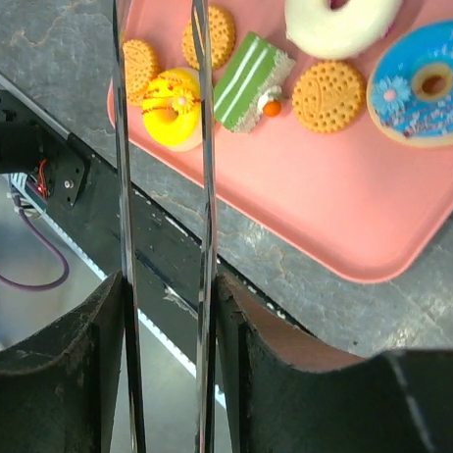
Always grabbing the rightmost remaining item in view, which of the white donut at (327, 33) or the blue donut at (427, 92) gets picked second?
A) the blue donut
B) the white donut

B

Suppose someone nudged the blue donut at (427, 92) closer to the gripper. In the camera's view, would it shift left or right?
A) left
B) right

A

